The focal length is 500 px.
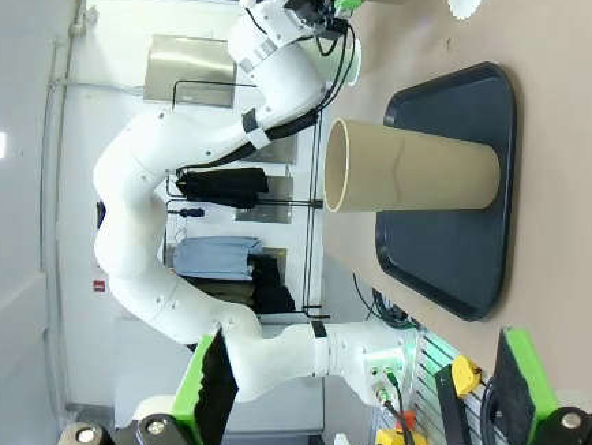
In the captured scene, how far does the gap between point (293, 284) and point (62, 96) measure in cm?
264.3

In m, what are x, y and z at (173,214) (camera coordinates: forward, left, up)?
(4.140, 1.043, 0.058)

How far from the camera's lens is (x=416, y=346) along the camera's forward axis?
3.064ft

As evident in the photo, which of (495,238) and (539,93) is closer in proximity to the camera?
(539,93)

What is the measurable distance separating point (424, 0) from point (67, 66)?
13.567ft

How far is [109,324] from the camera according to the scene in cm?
416.3

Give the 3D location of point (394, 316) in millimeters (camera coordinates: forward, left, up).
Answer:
(983, -199, -192)

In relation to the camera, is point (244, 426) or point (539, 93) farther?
point (244, 426)

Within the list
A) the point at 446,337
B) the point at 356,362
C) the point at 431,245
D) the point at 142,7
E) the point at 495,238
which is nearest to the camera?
the point at 495,238

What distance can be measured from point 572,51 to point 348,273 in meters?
3.630

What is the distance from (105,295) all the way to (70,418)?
4.187 ft

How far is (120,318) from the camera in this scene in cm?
411.9

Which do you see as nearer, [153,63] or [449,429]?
[449,429]

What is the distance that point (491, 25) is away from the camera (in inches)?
18.09

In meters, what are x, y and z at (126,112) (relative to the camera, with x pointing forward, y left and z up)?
(4.057, 1.486, 0.928)

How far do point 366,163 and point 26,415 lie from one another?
13.221ft

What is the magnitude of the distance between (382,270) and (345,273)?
129.07 inches

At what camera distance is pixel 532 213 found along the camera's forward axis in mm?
397

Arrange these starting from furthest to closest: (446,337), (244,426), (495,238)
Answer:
(244,426), (446,337), (495,238)

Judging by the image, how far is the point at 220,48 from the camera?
4066 millimetres

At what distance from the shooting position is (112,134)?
4055 mm

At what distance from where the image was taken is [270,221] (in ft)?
14.158

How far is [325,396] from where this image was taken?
4755 millimetres
